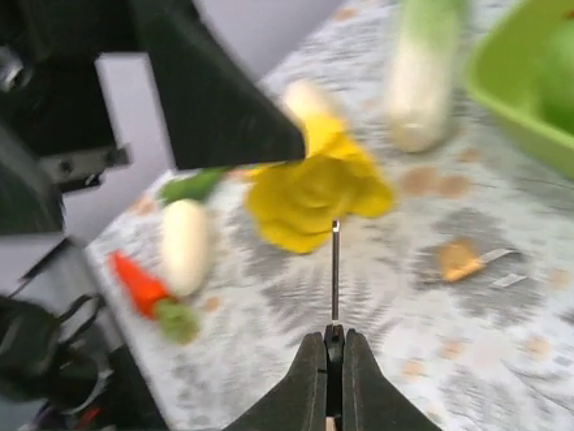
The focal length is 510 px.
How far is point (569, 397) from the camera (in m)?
0.338
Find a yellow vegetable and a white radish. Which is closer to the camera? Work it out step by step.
Yellow vegetable: pixel (294, 198), depth ≈ 50.9 cm
White radish: pixel (188, 228), depth ≈ 56.2 cm
Compare the depths: 50.9 < 56.2
Closer: yellow vegetable
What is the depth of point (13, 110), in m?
0.184
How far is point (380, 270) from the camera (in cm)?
46.8
